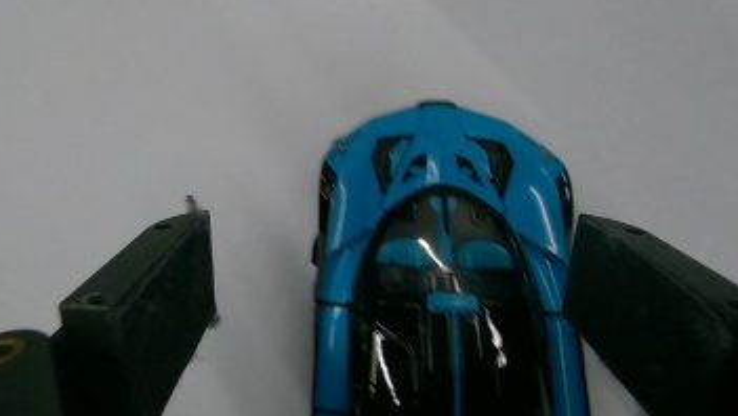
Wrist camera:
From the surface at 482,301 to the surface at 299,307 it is 5.5 cm.
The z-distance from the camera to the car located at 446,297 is 11.0 cm.
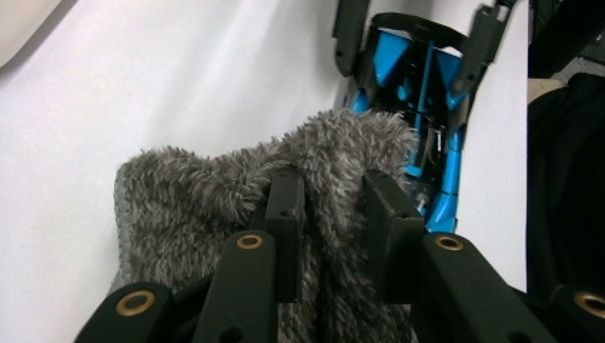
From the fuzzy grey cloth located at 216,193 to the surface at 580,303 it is 8.1 cm.
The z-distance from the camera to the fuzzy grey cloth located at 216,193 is 8.9 cm.
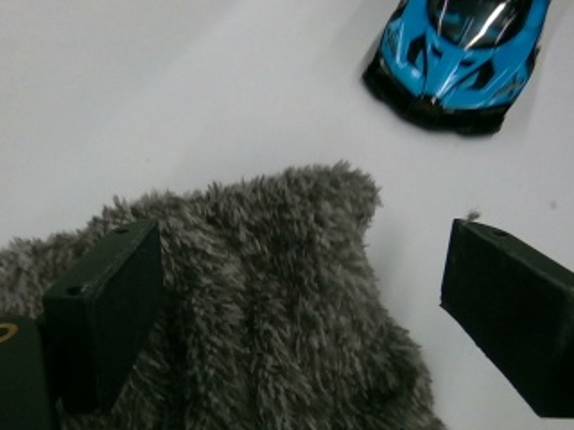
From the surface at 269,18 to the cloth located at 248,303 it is 17.3 cm.
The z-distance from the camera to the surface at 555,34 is 22.6 cm.
